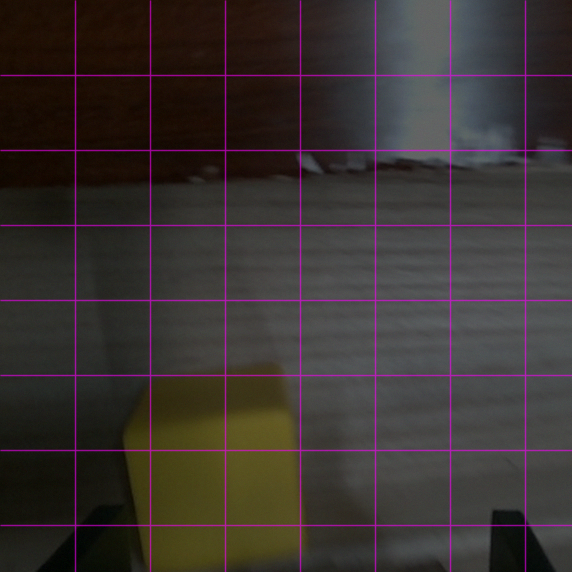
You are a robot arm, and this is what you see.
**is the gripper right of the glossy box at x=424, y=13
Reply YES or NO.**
NO.

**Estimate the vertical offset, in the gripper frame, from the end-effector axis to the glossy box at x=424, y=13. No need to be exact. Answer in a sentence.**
Nudge it 13 cm up.

